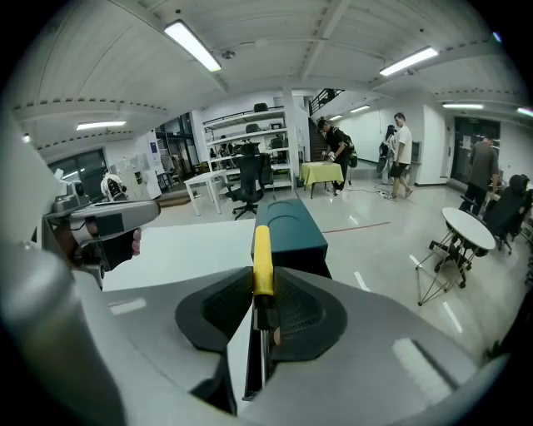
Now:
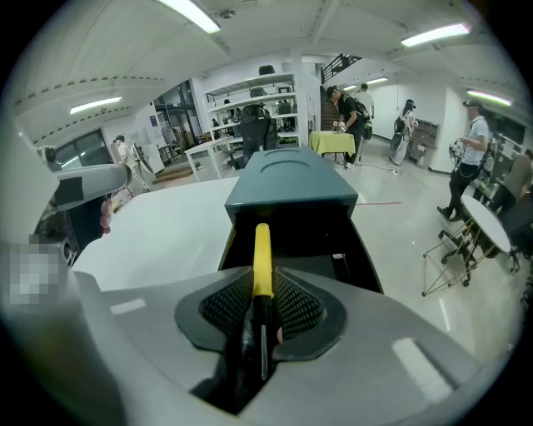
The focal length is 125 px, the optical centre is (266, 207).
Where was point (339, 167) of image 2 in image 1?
[329, 194]
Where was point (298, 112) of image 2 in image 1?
[289, 146]
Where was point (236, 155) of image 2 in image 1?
[234, 187]
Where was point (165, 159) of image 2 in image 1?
[162, 185]
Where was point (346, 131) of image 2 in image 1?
[335, 160]
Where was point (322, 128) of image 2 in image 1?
[312, 157]
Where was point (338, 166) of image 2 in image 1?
[328, 194]
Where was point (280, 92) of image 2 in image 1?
[273, 128]
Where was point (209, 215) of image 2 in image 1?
[228, 255]
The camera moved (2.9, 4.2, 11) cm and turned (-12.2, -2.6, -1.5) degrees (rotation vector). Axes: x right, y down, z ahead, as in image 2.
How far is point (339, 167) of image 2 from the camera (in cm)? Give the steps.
Same point in image 1: (329, 194)
Lens distortion: too large to triangulate
Depth by eye ≈ 222.8 cm
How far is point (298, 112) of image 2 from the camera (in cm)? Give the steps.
Same point in image 1: (289, 146)
Lens distortion: too large to triangulate
Depth by eye ≈ 235.3 cm
